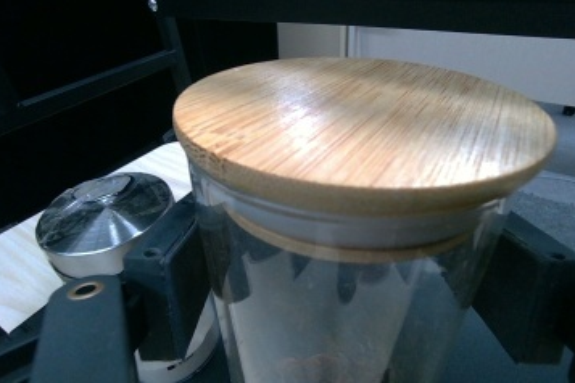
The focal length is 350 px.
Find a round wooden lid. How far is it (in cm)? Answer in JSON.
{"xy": [355, 137], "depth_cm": 5.6}
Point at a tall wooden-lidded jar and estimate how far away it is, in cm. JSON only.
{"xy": [361, 158], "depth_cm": 5.0}
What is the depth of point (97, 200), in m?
0.153
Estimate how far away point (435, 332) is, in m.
0.065
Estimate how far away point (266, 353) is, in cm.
6.8
